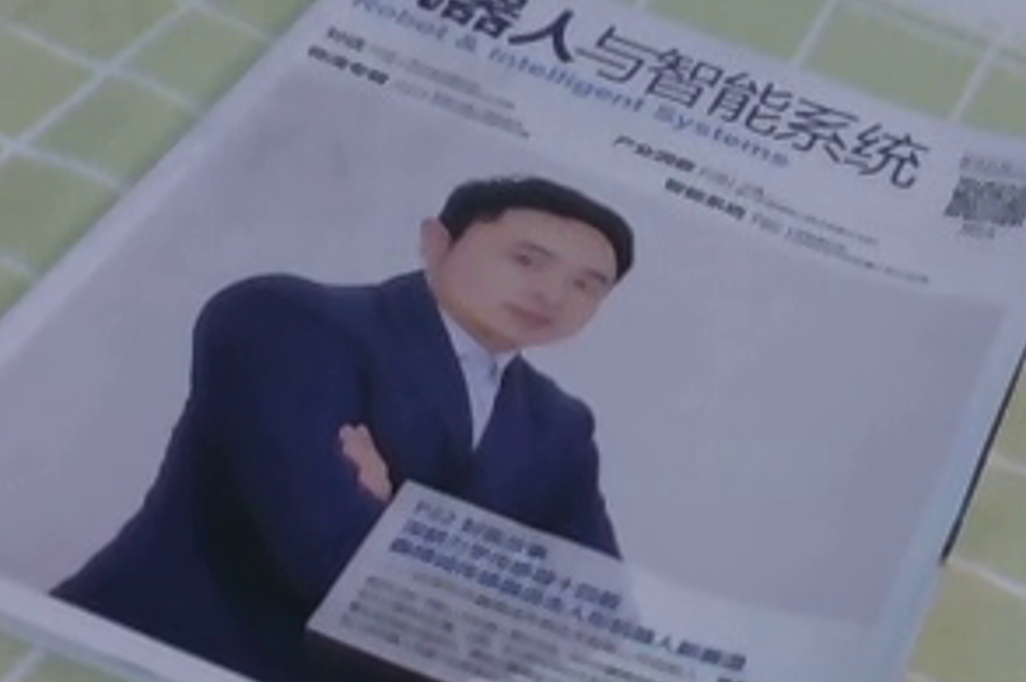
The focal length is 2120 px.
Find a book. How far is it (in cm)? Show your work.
Location: (502, 424)
Opposite edges: (101, 216), (945, 548)
Apparent span = √((945 − 101)² + (548 − 216)²) = 907 px
Physical span ≈ 21.2 cm
Depth = focal length × physical span ÷ apparent span = 2120 × 21.2 ÷ 907 = 49.6 cm
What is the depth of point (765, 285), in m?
0.535
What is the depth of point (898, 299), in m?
0.541
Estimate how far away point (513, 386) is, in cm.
49.2
